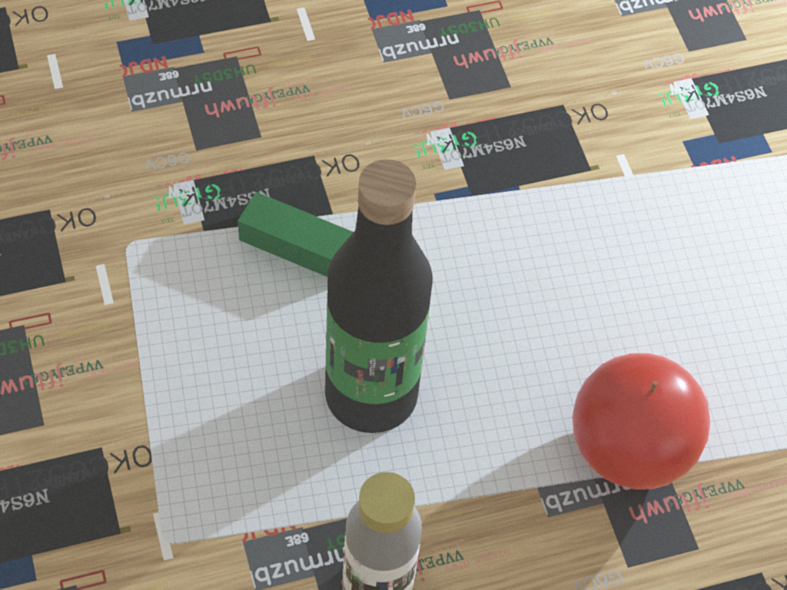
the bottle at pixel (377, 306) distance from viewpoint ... 92.1 centimetres.
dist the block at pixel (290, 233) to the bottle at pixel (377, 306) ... 18.8 centimetres.
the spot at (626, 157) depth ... 116.8 centimetres.
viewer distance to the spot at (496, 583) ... 99.8 centimetres.
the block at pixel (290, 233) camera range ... 109.4 centimetres.
